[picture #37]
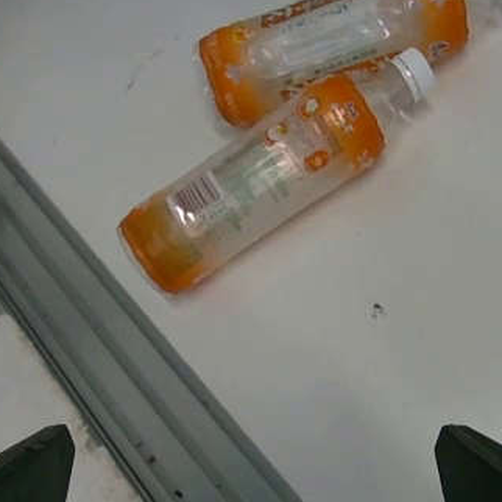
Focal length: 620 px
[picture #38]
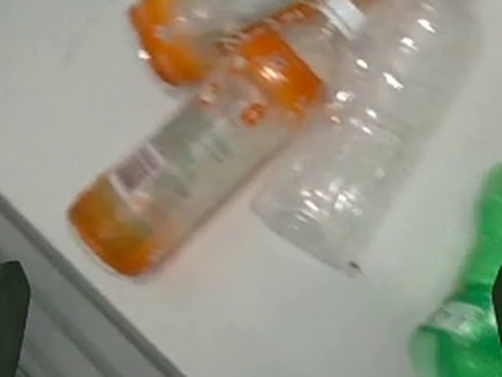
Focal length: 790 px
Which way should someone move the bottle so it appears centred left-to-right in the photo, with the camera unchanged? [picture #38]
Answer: right
